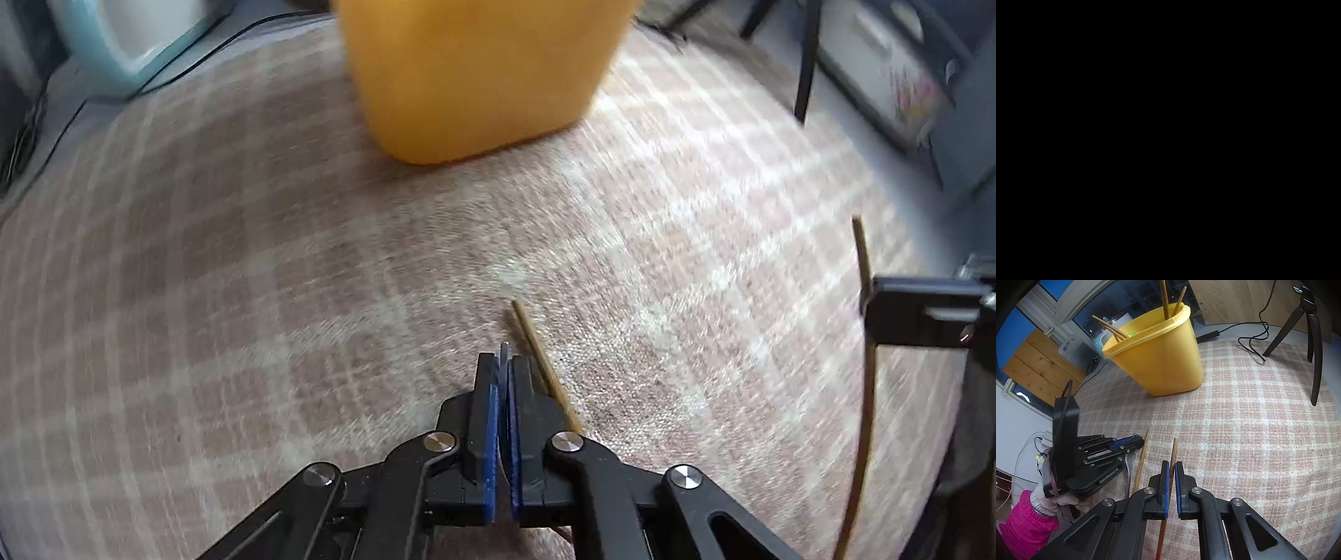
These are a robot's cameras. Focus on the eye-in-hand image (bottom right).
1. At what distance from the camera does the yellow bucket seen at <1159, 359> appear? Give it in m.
~0.17 m
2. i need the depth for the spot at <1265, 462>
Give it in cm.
~14 cm
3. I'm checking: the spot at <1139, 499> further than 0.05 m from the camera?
yes
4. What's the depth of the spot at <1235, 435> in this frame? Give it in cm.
~18 cm
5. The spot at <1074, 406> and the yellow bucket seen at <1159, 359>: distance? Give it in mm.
~125 mm
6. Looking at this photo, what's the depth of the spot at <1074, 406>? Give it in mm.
~97 mm
